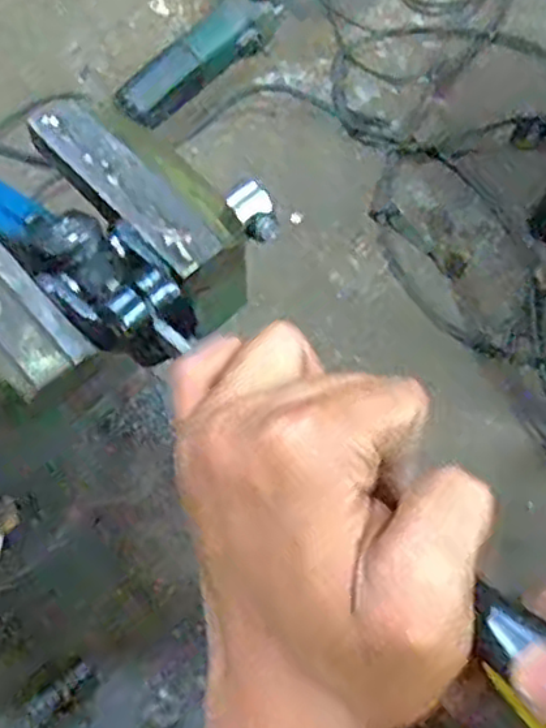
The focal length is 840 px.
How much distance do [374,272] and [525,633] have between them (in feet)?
2.29

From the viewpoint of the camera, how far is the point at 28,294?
31.2 centimetres

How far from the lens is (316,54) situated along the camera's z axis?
0.99 m

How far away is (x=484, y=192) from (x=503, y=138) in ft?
0.23

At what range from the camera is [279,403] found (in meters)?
0.24

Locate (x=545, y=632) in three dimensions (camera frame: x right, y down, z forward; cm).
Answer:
(6.9, 6.8, 21.9)

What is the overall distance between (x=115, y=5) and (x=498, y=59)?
480mm

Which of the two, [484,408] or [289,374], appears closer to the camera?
[289,374]

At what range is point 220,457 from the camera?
237 millimetres

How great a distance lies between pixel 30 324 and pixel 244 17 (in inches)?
28.76

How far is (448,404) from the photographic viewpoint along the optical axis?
33.52 inches

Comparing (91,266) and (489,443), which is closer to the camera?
(91,266)

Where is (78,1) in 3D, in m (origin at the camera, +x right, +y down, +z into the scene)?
(-0.244, -0.454, 1.017)

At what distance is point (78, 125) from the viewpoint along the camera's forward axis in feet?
1.13

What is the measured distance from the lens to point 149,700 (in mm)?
391

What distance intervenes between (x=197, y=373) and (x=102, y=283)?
6.9 centimetres

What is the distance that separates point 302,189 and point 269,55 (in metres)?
0.19

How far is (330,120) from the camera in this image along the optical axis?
0.94 meters

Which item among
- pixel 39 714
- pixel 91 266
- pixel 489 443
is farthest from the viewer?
pixel 489 443

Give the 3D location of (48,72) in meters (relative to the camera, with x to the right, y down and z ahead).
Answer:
(-0.266, -0.346, 0.966)

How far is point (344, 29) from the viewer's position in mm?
1002

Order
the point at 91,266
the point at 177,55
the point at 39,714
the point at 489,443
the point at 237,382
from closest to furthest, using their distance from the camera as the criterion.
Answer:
the point at 237,382, the point at 91,266, the point at 39,714, the point at 489,443, the point at 177,55
